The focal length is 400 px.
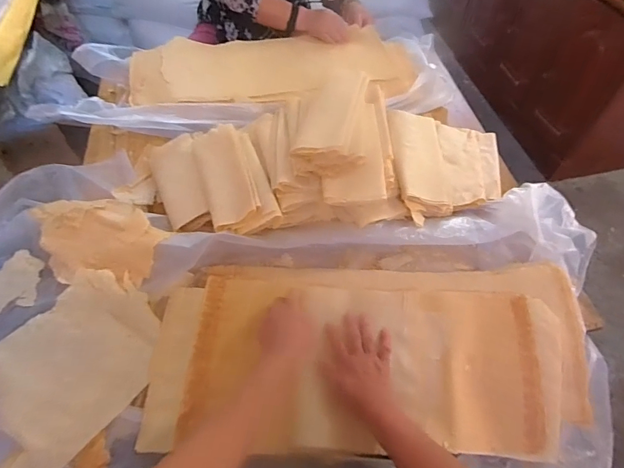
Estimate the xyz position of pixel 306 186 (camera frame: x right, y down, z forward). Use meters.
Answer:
(-0.008, -0.091, 0.759)

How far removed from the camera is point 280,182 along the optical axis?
764 millimetres

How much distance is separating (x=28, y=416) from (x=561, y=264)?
942 millimetres

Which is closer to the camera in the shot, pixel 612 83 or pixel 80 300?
pixel 80 300

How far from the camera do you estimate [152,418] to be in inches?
25.22

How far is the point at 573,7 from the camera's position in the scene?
1317 millimetres

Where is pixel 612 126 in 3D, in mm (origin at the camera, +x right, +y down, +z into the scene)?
(1134, -403, 1382)

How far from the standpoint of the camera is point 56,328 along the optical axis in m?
0.685

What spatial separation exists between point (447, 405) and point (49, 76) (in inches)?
66.64

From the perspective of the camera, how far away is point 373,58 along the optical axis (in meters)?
1.158

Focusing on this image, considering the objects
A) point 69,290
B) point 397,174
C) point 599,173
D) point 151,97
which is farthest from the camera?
point 599,173

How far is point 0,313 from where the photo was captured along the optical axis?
28.58 inches

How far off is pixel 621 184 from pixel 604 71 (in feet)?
1.580

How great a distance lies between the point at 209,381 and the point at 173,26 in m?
1.654

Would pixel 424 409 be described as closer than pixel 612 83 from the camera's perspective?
Yes

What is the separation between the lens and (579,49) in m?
1.320

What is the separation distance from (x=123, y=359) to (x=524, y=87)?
174.8 centimetres

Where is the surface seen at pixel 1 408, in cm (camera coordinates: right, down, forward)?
(-43.7, 24.8, 62.6)

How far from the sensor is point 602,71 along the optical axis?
4.040ft

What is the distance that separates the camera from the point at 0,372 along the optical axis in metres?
0.651

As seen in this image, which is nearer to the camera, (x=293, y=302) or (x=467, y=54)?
(x=293, y=302)

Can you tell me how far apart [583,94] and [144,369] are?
61.59 inches

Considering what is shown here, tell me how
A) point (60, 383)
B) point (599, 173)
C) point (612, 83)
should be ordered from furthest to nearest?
point (599, 173) → point (612, 83) → point (60, 383)
